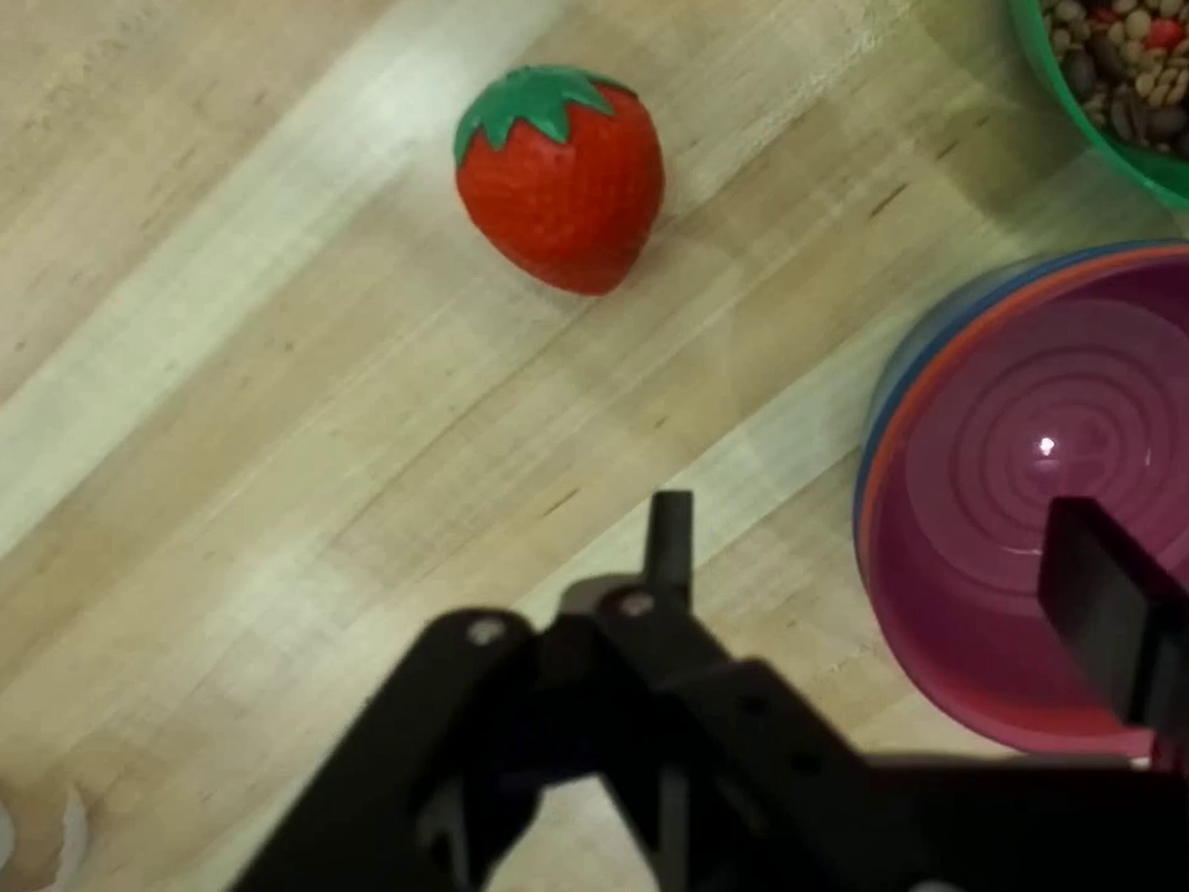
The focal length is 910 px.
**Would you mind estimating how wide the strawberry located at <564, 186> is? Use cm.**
Approximately 4.5 cm.

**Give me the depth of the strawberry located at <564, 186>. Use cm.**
Approximately 18.4 cm.

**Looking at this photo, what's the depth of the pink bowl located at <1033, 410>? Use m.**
Approximately 0.239 m.

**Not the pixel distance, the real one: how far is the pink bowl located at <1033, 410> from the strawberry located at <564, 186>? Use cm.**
Approximately 13.4 cm.

